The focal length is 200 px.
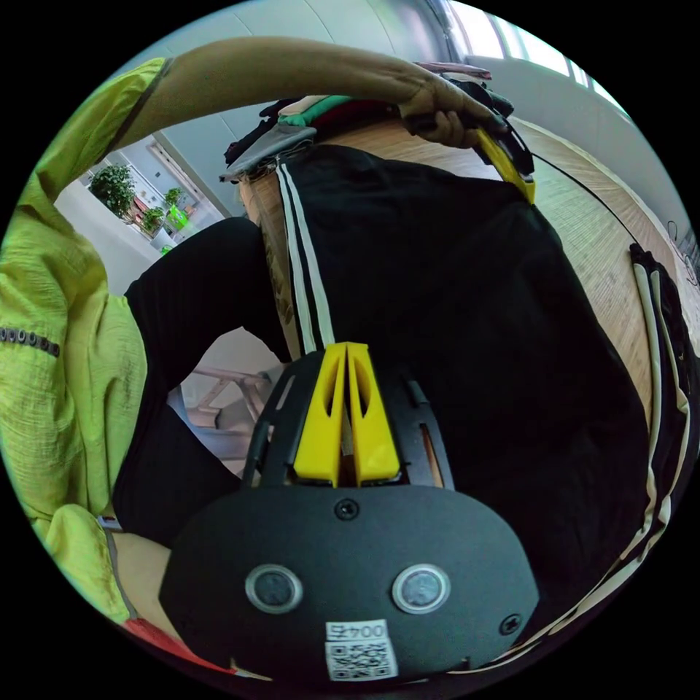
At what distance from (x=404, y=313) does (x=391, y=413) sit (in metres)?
0.16

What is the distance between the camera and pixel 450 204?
0.24 metres

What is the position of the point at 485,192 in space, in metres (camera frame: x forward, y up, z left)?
(0.225, 0.268, -0.221)

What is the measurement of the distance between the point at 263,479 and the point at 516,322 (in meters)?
0.23

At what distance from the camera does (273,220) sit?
39.3 cm

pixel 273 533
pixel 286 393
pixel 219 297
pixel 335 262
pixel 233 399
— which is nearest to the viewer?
pixel 273 533

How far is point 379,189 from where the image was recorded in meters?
0.32

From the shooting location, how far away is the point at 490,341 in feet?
0.54

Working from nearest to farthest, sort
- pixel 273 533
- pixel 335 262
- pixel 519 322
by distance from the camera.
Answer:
pixel 273 533 < pixel 519 322 < pixel 335 262

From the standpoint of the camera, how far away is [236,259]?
40.0cm

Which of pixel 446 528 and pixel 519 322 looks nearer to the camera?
pixel 446 528

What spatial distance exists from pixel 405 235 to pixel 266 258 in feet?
1.09

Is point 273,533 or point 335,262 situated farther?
point 335,262

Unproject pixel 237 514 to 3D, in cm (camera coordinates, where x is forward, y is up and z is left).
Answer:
(4.1, -4.4, 3.2)

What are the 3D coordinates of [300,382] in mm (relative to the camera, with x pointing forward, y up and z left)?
(91, -12, 24)

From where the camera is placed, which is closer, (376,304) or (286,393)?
(286,393)

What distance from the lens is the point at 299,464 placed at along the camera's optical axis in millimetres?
61

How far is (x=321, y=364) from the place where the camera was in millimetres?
102

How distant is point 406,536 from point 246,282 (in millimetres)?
532

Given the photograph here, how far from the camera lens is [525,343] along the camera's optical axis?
15.4 cm

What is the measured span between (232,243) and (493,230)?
0.51 meters

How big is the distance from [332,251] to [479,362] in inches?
9.43

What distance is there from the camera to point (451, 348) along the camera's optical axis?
177 millimetres
